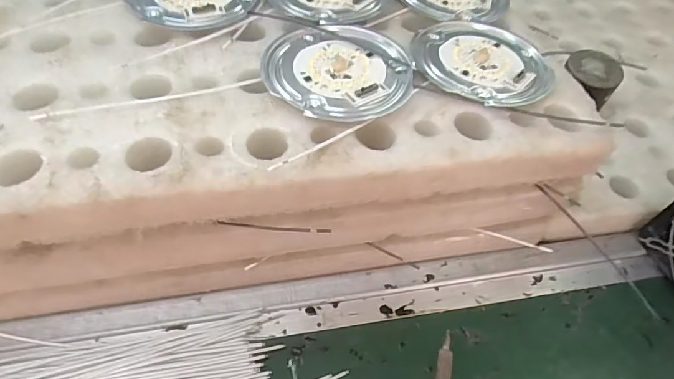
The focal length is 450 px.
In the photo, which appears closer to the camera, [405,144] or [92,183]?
[92,183]

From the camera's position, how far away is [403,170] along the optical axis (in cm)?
27.5

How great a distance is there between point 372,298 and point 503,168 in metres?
0.14

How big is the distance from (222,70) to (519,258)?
0.29 metres

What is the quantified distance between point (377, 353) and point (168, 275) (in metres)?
0.16

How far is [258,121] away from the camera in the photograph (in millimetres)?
286

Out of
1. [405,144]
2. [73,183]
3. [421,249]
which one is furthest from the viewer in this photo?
[421,249]

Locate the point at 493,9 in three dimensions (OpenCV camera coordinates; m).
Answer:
(0.138, -0.159, 0.397)

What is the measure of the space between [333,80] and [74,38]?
195mm

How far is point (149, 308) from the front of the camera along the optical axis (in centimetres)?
33.8

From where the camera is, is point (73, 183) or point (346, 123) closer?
point (73, 183)

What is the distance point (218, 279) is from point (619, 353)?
1.027ft

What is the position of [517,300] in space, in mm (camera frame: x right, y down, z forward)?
(147, 90, 366)

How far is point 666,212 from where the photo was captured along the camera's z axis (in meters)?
0.37

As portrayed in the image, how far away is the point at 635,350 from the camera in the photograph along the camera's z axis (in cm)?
35.0

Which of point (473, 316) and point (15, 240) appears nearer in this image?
point (15, 240)

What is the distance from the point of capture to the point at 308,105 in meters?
0.29

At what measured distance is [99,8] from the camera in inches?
13.74

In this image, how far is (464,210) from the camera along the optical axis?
0.34 m

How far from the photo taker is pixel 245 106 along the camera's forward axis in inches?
11.48

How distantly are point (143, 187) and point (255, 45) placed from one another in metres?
0.15

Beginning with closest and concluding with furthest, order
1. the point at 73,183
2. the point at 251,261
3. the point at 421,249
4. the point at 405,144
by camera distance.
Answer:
the point at 73,183, the point at 405,144, the point at 251,261, the point at 421,249

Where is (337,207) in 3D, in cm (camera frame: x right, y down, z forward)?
(0.1, 1.2, 29.6)
